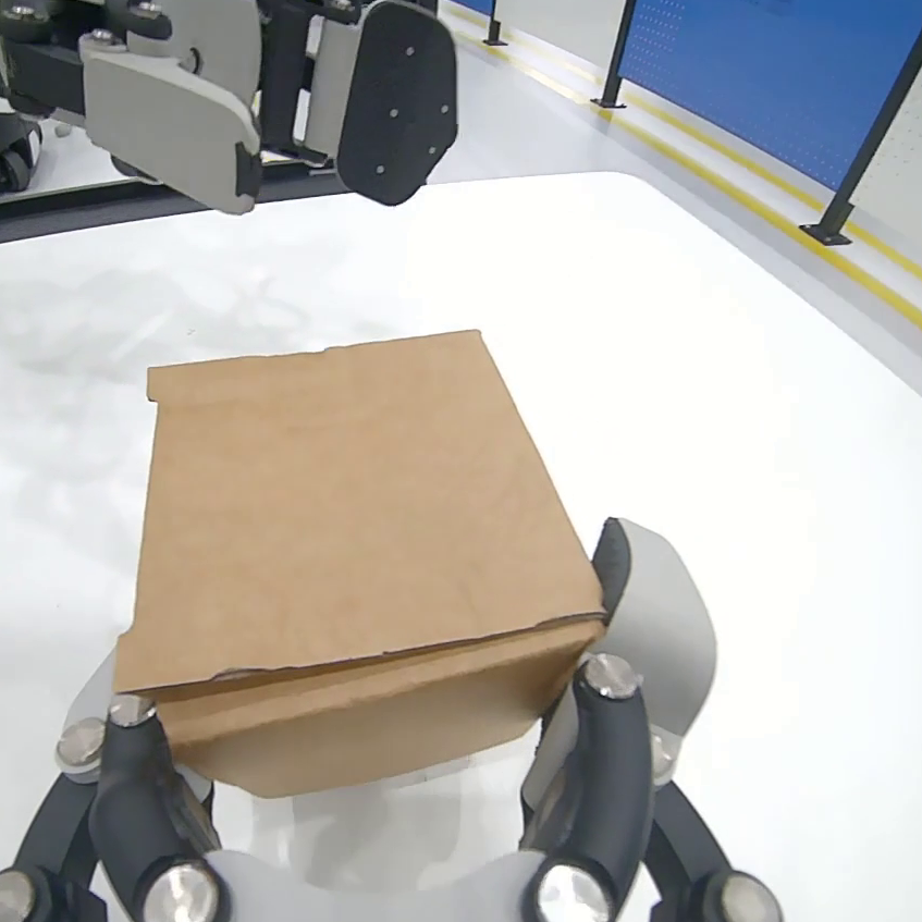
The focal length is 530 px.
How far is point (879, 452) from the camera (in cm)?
27.5
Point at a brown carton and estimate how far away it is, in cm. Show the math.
Position in the image: (369, 590)
Edge pixels: (137, 591), (577, 539)
Apparent size = sqrt((577 - 137)^2 + (591 - 539)^2) = 443 px
Real size: about 8.1 cm
Depth = focal length * real size / apparent size = 530 * 8.1 / 443 = 9.7 cm
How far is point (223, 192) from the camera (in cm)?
11.2
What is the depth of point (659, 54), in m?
2.302
